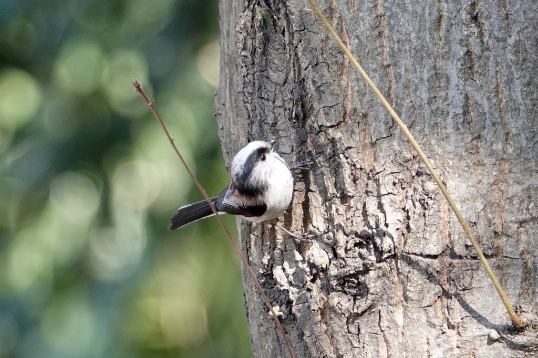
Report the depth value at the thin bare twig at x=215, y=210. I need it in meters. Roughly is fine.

0.43

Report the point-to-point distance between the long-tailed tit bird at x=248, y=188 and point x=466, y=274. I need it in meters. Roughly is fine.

0.24

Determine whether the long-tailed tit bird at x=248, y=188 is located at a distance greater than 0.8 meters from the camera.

no

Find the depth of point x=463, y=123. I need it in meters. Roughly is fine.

0.40

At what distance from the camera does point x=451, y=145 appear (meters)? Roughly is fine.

0.40

